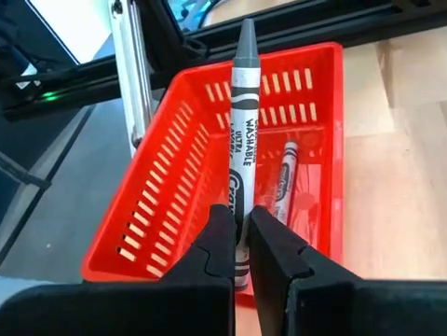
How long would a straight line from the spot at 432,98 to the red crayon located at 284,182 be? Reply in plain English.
The distance from the spot at 432,98 to the red crayon located at 284,182 is 11.6 centimeters.
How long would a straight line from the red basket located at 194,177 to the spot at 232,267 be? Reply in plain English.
The distance from the red basket located at 194,177 to the spot at 232,267 is 15.5 centimeters.
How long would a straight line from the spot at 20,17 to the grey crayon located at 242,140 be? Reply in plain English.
The distance from the spot at 20,17 to the grey crayon located at 242,140 is 235.3 centimeters.
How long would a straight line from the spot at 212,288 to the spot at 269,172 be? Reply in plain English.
The distance from the spot at 212,288 to the spot at 269,172 is 17.6 centimeters.
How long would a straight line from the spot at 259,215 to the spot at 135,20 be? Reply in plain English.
The distance from the spot at 259,215 to the spot at 135,20 is 23.4 centimeters.
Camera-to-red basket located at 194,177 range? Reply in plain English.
From where the picture was taken, the red basket located at 194,177 is about 21.6 centimeters away.
